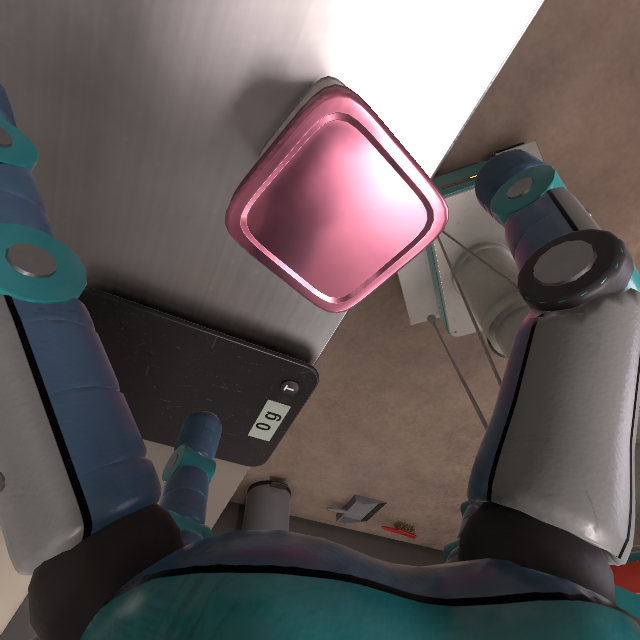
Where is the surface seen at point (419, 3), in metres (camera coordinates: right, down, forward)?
(0.055, -0.176, 0.208)

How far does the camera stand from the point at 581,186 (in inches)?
45.82

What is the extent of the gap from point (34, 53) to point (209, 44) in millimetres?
103

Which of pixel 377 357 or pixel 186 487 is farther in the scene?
pixel 377 357

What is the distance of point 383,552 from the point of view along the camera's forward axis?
2379 mm

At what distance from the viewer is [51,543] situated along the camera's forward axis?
0.127ft

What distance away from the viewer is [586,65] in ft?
3.225

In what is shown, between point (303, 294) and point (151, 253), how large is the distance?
6.78 inches

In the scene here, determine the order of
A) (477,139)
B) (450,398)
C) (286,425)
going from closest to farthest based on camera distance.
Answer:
(286,425), (477,139), (450,398)

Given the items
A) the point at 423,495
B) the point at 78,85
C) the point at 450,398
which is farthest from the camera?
the point at 423,495

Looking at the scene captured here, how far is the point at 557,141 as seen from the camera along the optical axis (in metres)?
1.089

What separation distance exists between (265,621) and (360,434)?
6.282 ft

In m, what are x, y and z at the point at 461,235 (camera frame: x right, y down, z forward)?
(0.377, -0.225, 1.000)

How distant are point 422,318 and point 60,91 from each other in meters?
1.183

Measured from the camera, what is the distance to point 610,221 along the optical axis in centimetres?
123.0

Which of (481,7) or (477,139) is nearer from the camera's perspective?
(481,7)

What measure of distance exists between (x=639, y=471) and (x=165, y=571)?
2.211ft

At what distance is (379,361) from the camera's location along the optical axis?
5.166 feet

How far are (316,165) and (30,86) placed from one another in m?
0.210

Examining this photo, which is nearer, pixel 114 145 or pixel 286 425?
pixel 114 145

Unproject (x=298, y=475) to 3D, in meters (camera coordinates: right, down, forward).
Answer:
(-0.117, 0.849, 2.049)

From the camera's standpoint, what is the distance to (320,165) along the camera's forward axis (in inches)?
5.81

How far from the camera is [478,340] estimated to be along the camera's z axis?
4.968 ft
